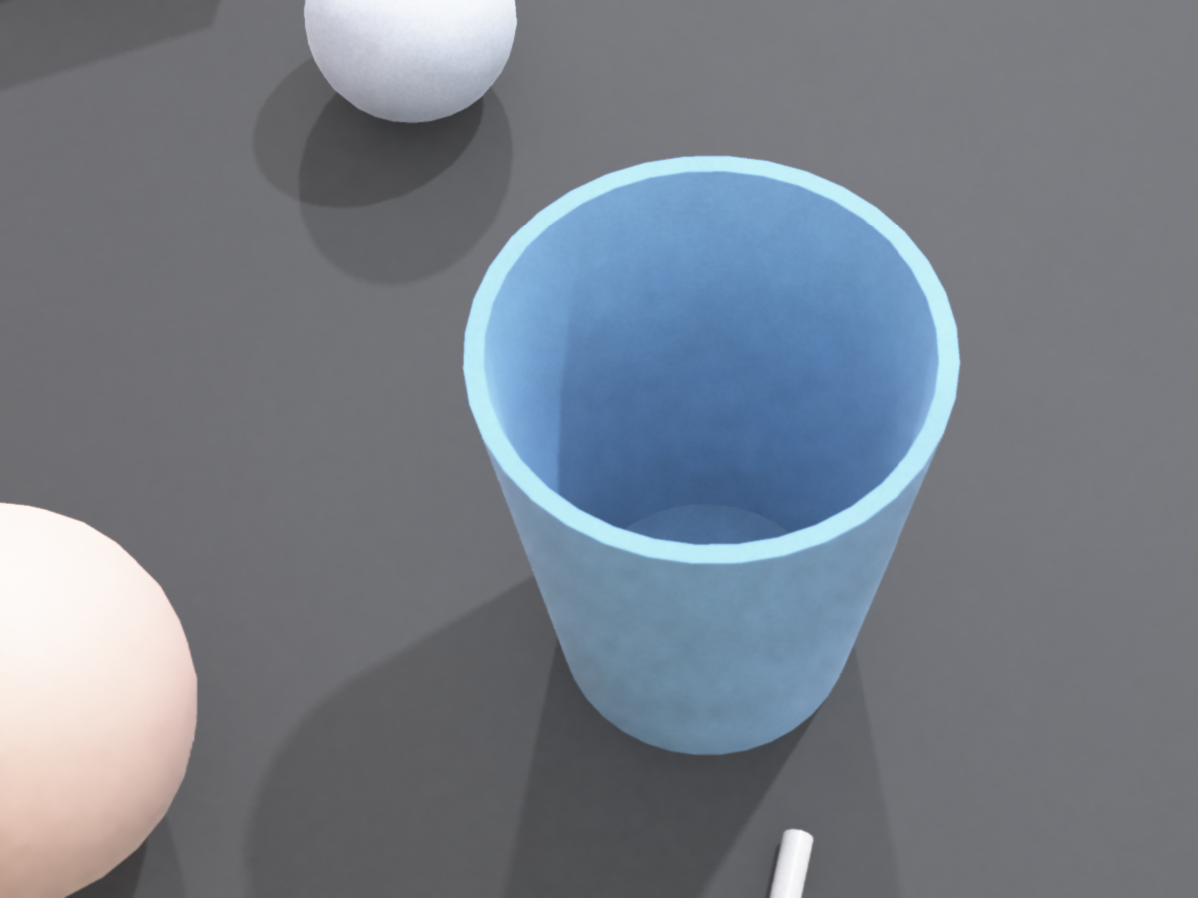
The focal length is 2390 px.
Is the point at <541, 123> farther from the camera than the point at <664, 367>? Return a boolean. true
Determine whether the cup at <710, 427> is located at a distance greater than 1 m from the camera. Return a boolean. false
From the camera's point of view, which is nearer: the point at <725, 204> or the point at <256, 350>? The point at <725, 204> is closer.
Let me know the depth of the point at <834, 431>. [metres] 0.408 m or so.
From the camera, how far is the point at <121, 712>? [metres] It's roughly 0.369 m from the lens.
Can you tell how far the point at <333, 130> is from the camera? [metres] About 0.497 m from the camera.
